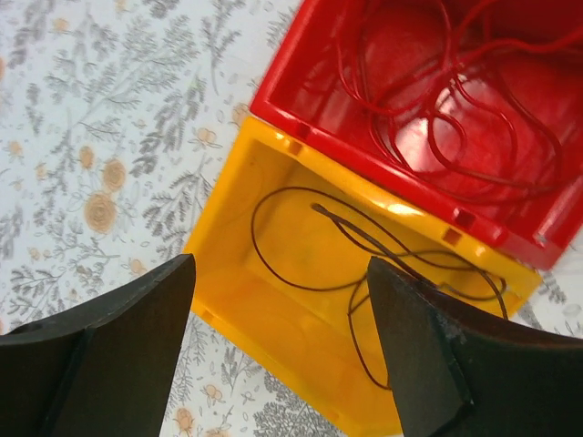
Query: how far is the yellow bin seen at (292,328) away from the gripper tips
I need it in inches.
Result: 4.0 inches
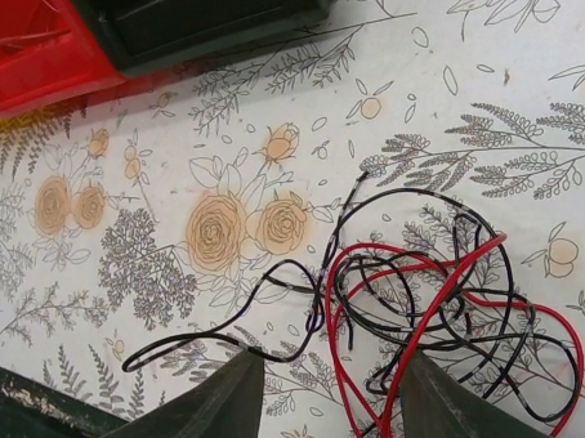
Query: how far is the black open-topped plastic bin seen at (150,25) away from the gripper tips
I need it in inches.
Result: 7.2 inches
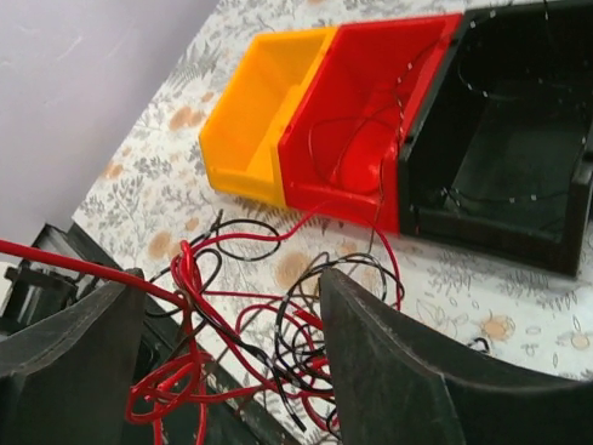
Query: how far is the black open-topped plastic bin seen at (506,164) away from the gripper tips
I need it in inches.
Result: 12.3 inches
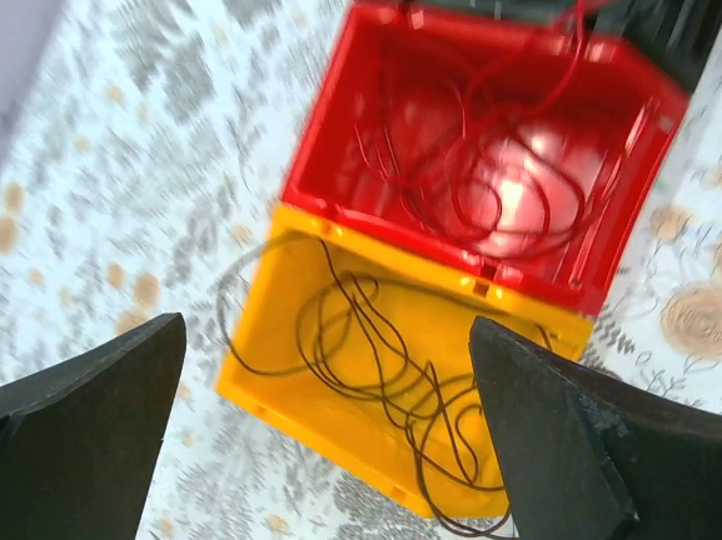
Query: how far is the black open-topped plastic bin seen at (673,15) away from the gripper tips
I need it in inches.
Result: 9.4 inches
